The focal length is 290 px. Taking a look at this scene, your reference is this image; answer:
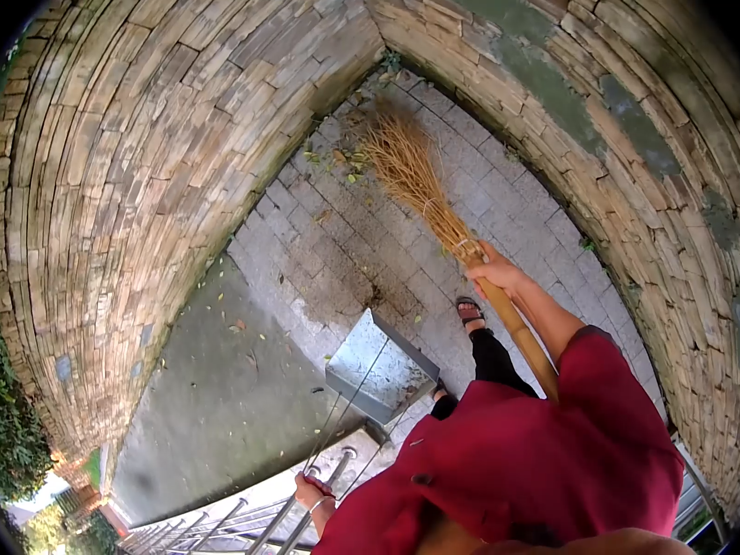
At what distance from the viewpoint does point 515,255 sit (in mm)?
1010

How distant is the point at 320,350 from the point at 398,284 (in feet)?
1.636

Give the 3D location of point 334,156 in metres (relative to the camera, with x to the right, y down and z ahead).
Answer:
(-0.155, -0.537, 1.175)

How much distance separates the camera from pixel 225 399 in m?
1.524

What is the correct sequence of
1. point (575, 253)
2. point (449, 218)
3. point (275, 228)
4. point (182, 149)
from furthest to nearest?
point (275, 228)
point (575, 253)
point (182, 149)
point (449, 218)

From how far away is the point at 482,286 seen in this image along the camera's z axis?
463 mm

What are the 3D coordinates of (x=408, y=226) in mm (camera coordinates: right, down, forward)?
(155, -207, 1134)

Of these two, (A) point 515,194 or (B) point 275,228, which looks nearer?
(A) point 515,194

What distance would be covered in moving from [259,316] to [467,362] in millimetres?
1040

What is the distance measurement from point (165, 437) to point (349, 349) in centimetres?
227.7

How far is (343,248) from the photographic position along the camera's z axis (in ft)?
4.045

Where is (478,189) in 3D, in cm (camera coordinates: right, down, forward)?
(42.4, -35.0, 102.5)

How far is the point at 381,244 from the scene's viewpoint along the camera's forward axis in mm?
1180

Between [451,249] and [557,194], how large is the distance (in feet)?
2.377

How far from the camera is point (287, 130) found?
1063mm

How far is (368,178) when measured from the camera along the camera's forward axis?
1153mm

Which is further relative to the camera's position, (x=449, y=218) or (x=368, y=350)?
(x=368, y=350)

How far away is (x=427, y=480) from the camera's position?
0.206 m

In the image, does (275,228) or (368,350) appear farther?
(275,228)

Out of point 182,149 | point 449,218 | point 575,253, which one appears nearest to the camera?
point 449,218

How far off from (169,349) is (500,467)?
2150 millimetres

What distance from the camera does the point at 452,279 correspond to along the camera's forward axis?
1.090 meters

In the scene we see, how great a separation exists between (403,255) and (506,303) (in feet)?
2.453
